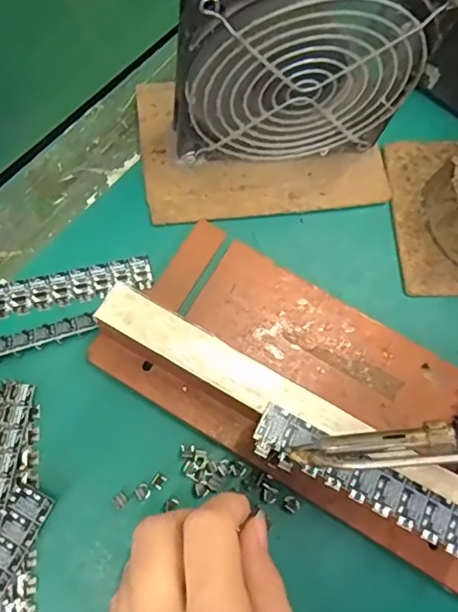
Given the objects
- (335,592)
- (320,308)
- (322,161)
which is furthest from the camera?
(322,161)

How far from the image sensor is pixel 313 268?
30.3cm

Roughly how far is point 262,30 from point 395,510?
209mm

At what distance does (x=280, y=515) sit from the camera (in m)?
0.26

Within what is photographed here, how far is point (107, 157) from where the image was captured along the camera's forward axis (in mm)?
312

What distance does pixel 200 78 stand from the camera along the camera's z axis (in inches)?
9.57

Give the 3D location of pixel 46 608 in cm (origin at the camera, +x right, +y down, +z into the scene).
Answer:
(-8.2, 13.5, 23.5)

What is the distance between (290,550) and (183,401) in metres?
0.09

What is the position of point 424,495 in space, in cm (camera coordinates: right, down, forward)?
(8.3, 8.0, 23.6)

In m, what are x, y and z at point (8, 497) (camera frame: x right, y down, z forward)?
(-0.099, 0.086, 0.233)

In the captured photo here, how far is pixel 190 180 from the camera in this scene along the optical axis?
31.0cm

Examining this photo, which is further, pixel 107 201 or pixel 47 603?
pixel 107 201

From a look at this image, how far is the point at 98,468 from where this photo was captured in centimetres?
25.7

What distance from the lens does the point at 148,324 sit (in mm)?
241

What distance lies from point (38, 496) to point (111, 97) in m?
0.24

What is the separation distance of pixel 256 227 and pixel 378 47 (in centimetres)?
10.8

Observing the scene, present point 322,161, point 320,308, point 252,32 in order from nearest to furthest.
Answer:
1. point 252,32
2. point 320,308
3. point 322,161

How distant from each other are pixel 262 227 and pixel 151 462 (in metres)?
0.14

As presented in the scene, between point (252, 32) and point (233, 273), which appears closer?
point (252, 32)

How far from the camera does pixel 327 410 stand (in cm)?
24.2

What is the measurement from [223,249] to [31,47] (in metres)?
0.20

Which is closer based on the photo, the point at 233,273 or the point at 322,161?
the point at 233,273

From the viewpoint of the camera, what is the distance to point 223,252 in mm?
293
